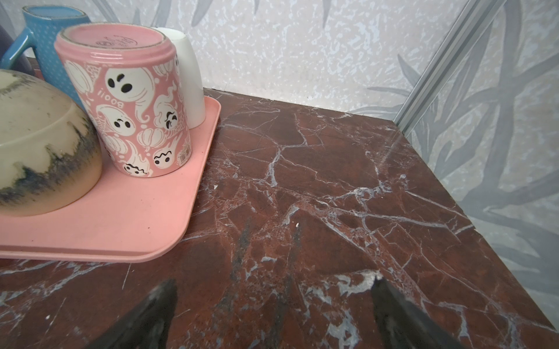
open gripper how much for the pink ghost mug? Round it. -> Probably around 3 inches.
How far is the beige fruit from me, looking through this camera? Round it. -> I don't see any beige fruit in this image.
